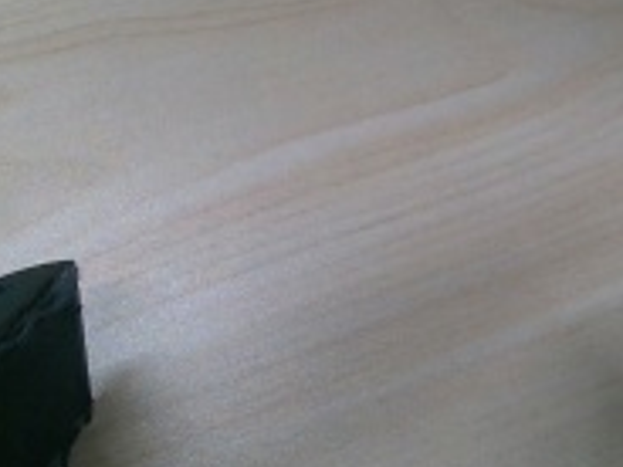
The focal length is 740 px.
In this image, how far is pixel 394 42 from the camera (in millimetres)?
137

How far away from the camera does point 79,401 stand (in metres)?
0.088

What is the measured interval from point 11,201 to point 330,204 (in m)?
0.052

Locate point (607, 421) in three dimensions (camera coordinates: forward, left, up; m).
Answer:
(0.100, -0.041, -0.026)

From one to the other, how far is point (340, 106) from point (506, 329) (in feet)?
0.159

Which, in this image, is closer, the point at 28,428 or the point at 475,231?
the point at 28,428

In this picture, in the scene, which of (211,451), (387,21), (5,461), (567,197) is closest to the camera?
(5,461)

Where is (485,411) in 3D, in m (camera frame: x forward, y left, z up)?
(0.101, -0.024, -0.025)

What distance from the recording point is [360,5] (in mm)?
142

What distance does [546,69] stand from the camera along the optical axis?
5.26 inches

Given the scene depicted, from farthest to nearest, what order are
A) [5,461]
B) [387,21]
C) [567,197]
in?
1. [387,21]
2. [567,197]
3. [5,461]

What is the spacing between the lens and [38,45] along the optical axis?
138mm

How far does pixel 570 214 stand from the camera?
0.117m

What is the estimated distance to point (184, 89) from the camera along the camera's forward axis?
0.432ft

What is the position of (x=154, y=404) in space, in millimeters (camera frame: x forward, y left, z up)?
(102, 22, -24)

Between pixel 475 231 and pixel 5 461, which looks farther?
pixel 475 231

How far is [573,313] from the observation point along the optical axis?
0.356 feet

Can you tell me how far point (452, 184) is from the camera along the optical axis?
0.121 meters

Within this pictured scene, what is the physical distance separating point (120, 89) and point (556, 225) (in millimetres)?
78

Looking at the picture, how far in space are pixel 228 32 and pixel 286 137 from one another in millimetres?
27

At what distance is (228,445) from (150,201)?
0.042 metres

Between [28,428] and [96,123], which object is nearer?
[28,428]
